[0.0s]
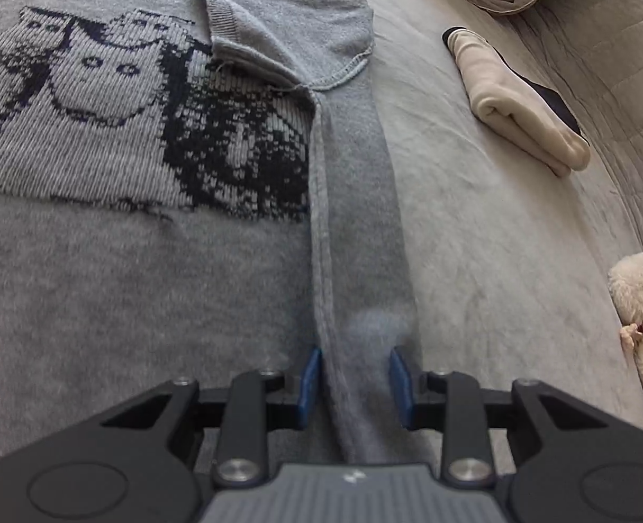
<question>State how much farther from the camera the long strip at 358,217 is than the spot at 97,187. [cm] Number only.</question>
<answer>5.7</answer>
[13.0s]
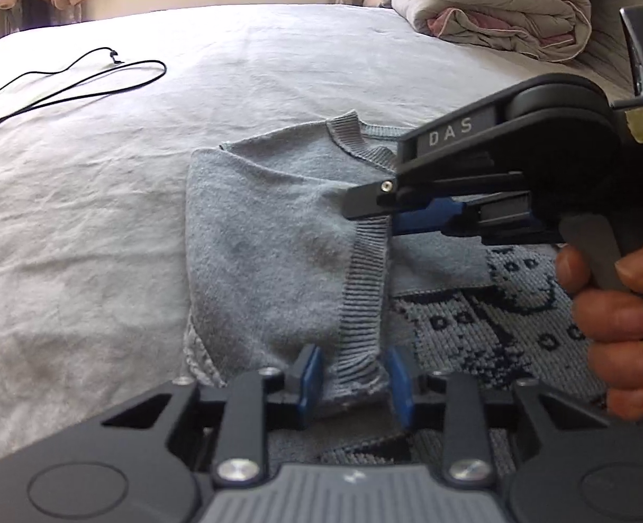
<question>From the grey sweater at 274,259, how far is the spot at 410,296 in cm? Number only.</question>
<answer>7.0</answer>
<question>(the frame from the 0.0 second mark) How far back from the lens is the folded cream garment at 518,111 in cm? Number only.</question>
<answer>37.9</answer>
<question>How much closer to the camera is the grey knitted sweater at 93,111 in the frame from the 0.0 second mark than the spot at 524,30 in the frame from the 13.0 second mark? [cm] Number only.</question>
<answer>63.1</answer>
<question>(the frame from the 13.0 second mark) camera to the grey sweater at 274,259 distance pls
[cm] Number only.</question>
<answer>19.8</answer>
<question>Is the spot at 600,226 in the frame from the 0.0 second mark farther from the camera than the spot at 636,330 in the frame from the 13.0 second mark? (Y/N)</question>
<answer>Y.</answer>
